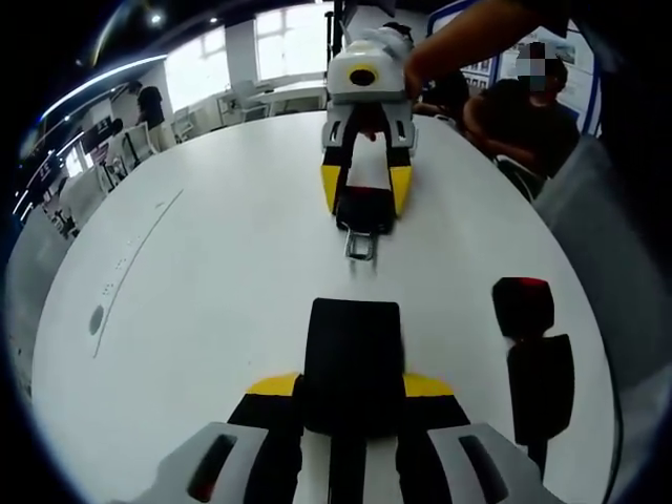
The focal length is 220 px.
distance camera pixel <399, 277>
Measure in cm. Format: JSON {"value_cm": 17.1}
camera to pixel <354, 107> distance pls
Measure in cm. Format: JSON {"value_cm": 19.4}
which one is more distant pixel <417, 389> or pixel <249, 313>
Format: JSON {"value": "pixel <249, 313>"}
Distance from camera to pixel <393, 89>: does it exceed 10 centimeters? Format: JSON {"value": true}
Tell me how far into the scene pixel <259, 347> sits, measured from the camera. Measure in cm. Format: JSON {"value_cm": 13.7}
